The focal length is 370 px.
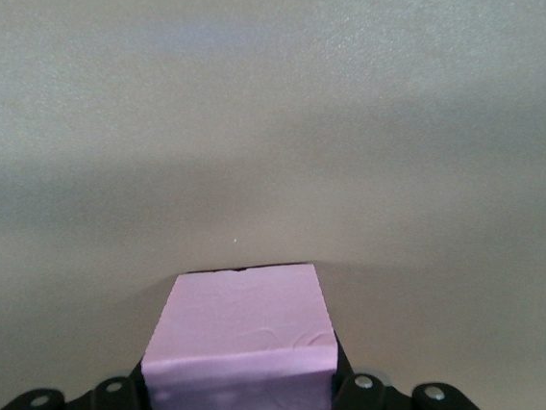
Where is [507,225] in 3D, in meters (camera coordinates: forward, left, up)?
(0.177, -0.112, -0.010)

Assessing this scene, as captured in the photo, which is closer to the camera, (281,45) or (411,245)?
(281,45)

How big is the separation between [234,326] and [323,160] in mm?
80

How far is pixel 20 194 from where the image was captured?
0.160m

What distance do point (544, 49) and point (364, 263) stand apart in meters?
0.120

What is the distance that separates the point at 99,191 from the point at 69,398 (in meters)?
0.111

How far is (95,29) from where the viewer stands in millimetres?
145

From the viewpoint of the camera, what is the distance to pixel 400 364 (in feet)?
0.632

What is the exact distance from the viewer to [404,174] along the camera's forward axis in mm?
168

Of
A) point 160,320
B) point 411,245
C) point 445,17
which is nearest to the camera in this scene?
point 160,320

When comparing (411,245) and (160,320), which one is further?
(411,245)

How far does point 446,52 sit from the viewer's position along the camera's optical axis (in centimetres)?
15.5

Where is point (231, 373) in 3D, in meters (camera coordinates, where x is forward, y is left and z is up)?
(0.110, 0.012, -0.050)

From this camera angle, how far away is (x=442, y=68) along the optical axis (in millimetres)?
157

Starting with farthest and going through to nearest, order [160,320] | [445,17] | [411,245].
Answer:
1. [411,245]
2. [445,17]
3. [160,320]

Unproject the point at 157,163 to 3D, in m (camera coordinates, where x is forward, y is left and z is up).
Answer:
(0.160, 0.050, 0.018)

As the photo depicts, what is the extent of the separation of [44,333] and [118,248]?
0.058 meters

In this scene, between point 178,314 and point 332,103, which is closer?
point 178,314

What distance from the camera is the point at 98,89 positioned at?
151mm

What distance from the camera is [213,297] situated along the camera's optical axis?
5.64 inches

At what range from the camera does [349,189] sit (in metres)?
0.168

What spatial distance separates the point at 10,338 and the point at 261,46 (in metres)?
0.178

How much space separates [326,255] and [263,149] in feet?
0.188
